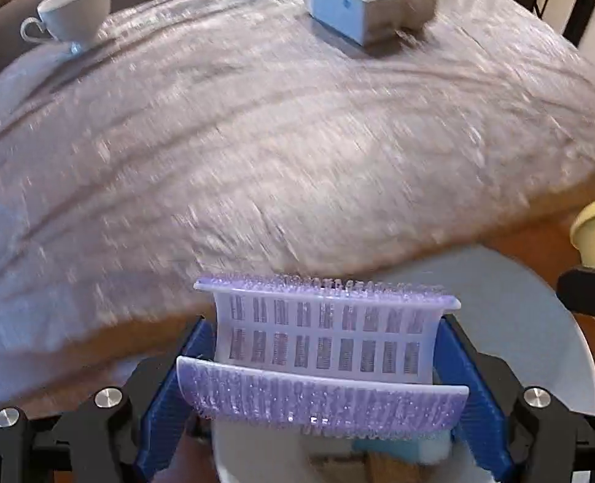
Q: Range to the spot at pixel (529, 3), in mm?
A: The depth is 1290 millimetres.
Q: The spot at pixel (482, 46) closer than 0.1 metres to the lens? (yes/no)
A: No
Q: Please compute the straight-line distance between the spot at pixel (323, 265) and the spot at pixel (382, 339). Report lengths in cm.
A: They're about 8.0 centimetres apart.
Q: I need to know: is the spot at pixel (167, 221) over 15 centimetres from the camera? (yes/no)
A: Yes
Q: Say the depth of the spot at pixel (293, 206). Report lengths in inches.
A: Close to 8.0 inches.
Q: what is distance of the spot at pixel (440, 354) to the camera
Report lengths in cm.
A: Close to 10.3 centimetres.
